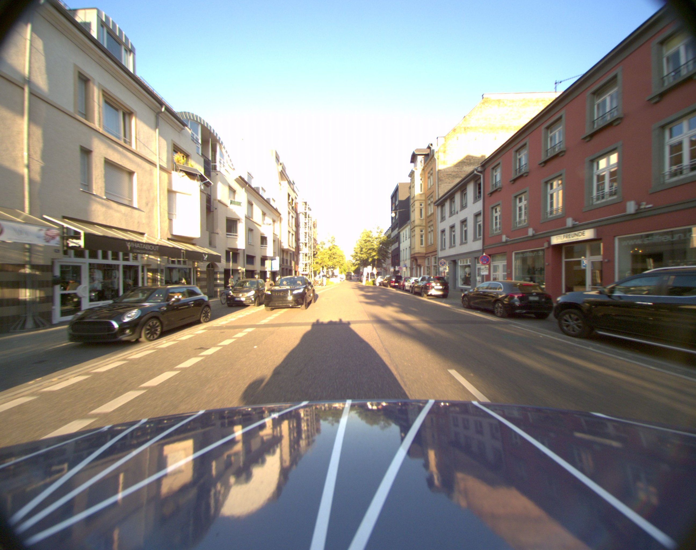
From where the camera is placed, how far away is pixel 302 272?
158 feet

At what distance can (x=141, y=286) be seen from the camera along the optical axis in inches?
477

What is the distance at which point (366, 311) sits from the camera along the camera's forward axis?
11215 mm

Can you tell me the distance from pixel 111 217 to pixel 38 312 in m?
4.35

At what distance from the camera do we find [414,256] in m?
33.0

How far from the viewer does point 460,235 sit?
22.2m

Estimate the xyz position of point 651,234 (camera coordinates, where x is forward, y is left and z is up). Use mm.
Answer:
(8143, -10059, 1455)

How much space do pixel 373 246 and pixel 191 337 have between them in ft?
116

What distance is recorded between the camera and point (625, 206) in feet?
29.2

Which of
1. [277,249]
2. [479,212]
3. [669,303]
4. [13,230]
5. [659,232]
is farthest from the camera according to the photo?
[277,249]

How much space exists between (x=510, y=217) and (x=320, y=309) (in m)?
13.1

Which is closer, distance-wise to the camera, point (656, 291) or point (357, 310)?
point (656, 291)

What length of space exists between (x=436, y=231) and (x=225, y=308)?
76.7ft

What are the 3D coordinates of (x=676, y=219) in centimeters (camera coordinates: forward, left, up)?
(748, -1002, 179)

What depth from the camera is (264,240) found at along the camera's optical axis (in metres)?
29.7

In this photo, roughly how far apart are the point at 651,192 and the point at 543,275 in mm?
6420

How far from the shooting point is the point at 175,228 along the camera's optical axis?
1364 cm

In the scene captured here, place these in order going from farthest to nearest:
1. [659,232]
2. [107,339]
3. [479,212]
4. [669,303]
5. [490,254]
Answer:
[479,212], [490,254], [659,232], [107,339], [669,303]

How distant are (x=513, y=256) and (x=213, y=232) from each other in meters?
20.9

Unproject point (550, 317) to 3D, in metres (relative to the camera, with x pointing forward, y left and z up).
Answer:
(8.78, -7.22, -1.42)

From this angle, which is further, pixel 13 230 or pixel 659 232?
pixel 659 232

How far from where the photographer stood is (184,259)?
15425 millimetres
